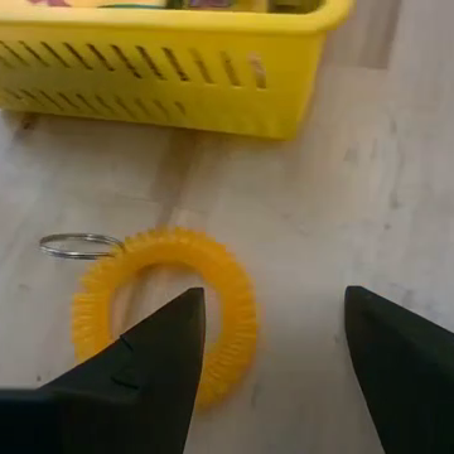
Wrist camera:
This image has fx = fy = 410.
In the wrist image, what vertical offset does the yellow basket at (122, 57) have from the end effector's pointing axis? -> Up by 2.4 inches.
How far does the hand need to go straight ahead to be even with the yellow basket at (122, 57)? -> 0.4 inches.
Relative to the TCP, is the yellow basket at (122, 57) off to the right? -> No.
